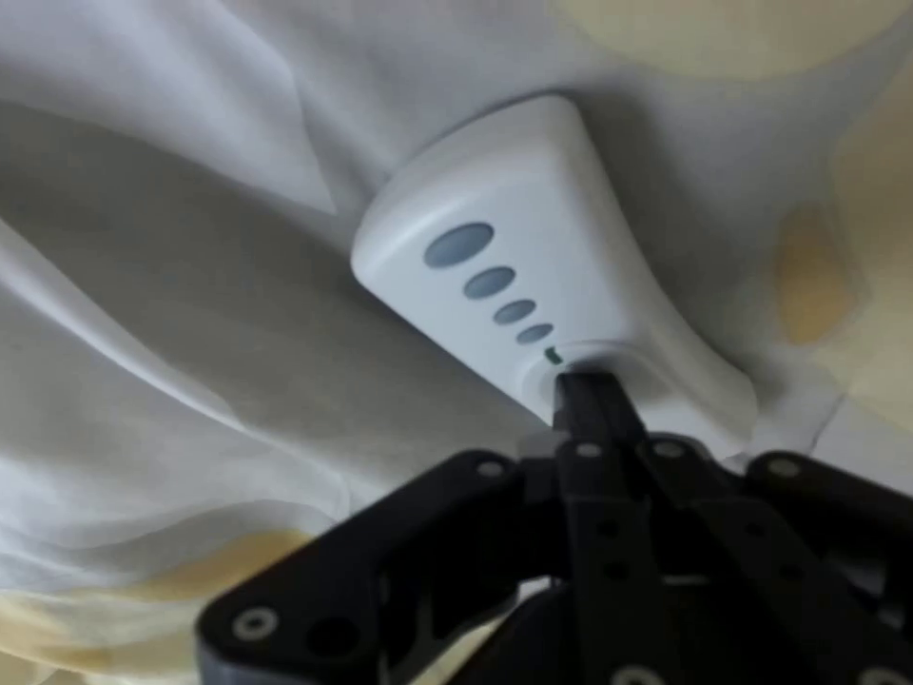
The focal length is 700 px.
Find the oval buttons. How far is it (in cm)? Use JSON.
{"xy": [489, 282], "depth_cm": 15.5}
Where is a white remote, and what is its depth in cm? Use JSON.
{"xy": [575, 275], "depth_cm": 15.3}
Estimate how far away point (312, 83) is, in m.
0.145
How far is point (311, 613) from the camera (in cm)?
8.7
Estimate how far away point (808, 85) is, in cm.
14.0
